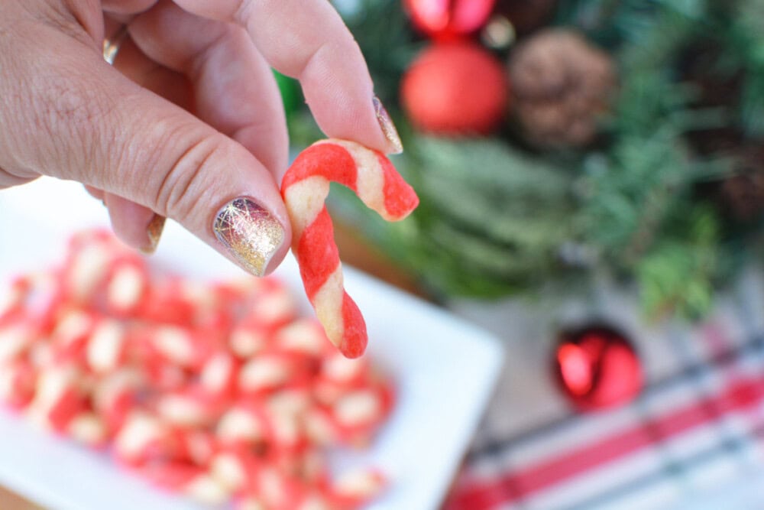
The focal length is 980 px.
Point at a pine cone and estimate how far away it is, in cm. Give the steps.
Position in the image: (560, 88)
Edges: (558, 28), (561, 146)
Size in pixels = √((561 - 558)² + (146 - 28)²) = 118 px
True size ≈ 4.5 cm
Distance from the camera = focal length × true size / size in pixels = 980 × 4.5 / 118 = 37.4 cm
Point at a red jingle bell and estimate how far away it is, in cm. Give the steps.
Position in the image: (597, 368)
Edges: (560, 337), (634, 397)
Size in pixels = √((634 - 560)² + (397 - 337)²) = 95 px
True size ≈ 4.0 cm
Distance from the camera = focal length × true size / size in pixels = 980 × 4.0 / 95 = 41.3 cm
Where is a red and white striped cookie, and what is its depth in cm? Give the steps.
Position in the image: (321, 226)
Edges: (330, 339), (344, 141)
Size in pixels = √((344 - 330)² + (339 - 141)²) = 198 px
True size ≈ 5.1 cm
Distance from the camera = focal length × true size / size in pixels = 980 × 5.1 / 198 = 25.2 cm
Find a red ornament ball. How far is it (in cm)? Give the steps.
Position in the image: (455, 90)
Edges: (401, 89), (508, 91)
Size in pixels = √((508 - 401)² + (91 - 89)²) = 107 px
True size ≈ 4.2 cm
Distance from the camera = focal length × true size / size in pixels = 980 × 4.2 / 107 = 38.5 cm
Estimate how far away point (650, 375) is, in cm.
44.2
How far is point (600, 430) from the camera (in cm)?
43.0
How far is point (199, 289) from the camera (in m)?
0.430
